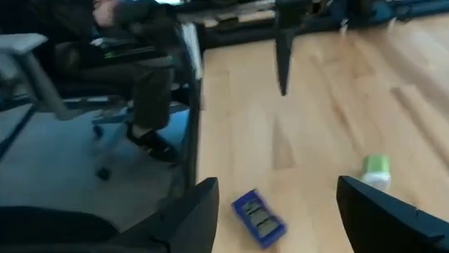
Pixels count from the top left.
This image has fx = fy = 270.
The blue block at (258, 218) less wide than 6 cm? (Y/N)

Y.

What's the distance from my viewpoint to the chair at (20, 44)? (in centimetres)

84.0 cm.

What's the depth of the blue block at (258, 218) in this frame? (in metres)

0.300 m.

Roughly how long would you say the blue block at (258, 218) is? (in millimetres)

65 mm.

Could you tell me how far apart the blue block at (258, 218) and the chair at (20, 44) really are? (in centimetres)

100.9 cm.

